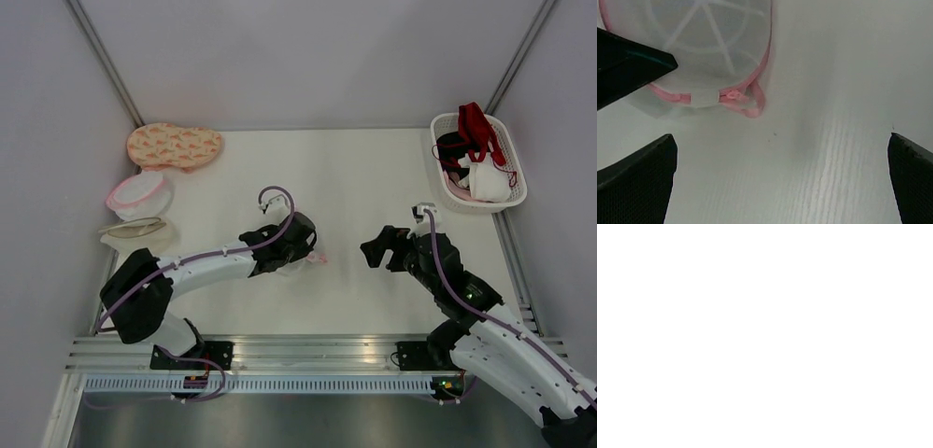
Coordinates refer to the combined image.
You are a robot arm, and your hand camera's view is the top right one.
Operator: In this picture, the laundry bag seen at (687, 4) is left of the gripper or right? Reply in plain English.
Robot: The laundry bag seen at (687, 4) lies to the gripper's left.
Operator: I need the approach-axis distance from the fingertips to the laundry bag seen at (687, 4). Reply in plain English.
Robot: Only counting the approach direction, the laundry bag seen at (687, 4) is forward of the fingertip plane by 167 mm.
